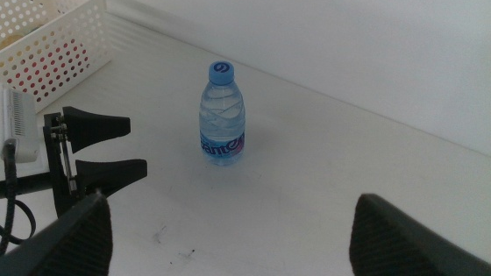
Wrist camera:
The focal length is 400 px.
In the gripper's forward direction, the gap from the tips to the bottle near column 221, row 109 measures 380 mm.
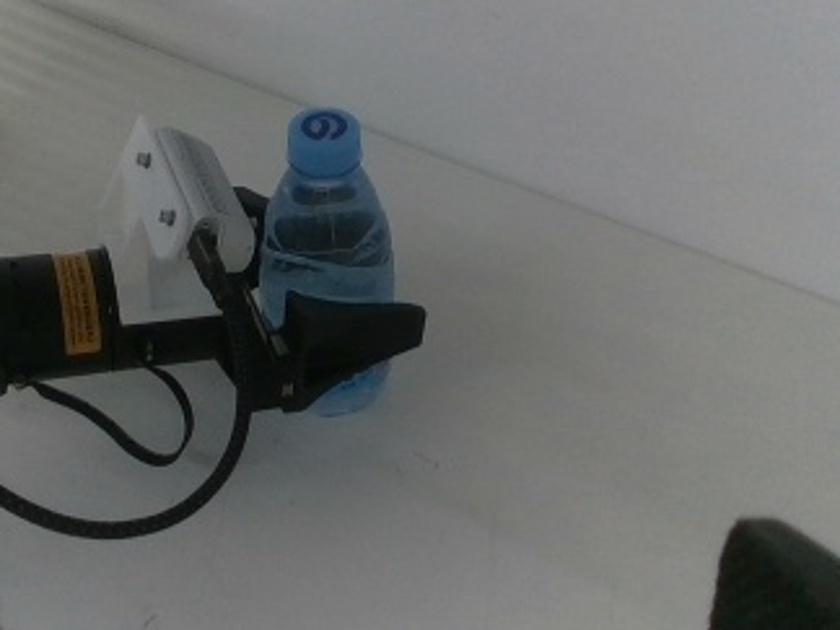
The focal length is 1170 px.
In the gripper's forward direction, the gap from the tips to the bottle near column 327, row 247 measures 378 mm.
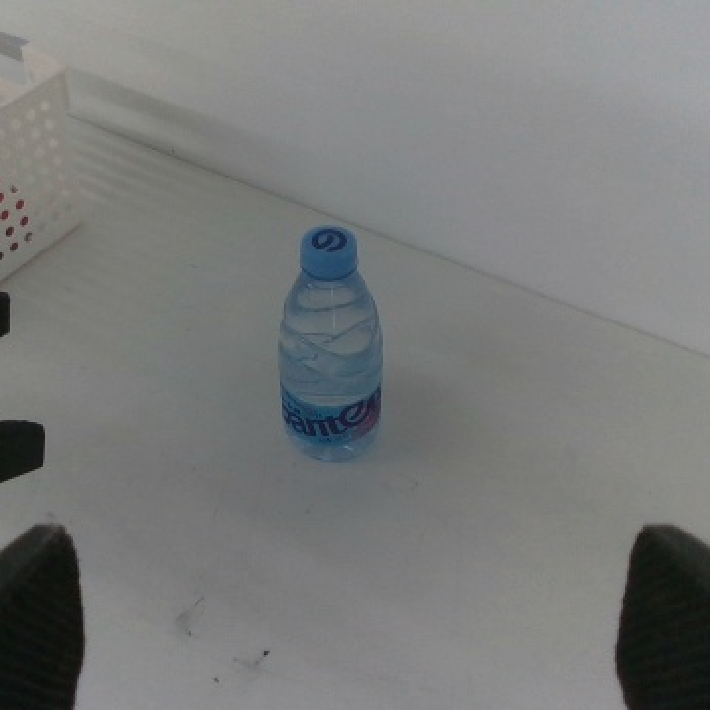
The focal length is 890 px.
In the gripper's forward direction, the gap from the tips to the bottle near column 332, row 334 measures 381 mm.
